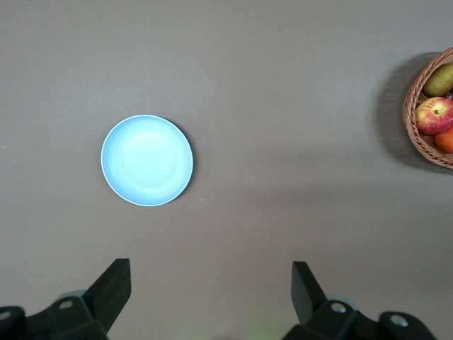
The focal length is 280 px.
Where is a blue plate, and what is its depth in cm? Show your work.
Location: (147, 160)
Edge pixels: (100, 160), (193, 160)
Span in pixels = 193 − 100 = 93 px
Actual span ≈ 20.1 cm
Distance from the camera = focal length × actual span / span in pixels = 280 × 20.1 / 93 = 60.5 cm
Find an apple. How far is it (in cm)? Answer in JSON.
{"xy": [435, 115], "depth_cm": 52.8}
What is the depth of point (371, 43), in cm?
57.8
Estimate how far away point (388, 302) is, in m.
0.680
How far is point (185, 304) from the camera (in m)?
0.677
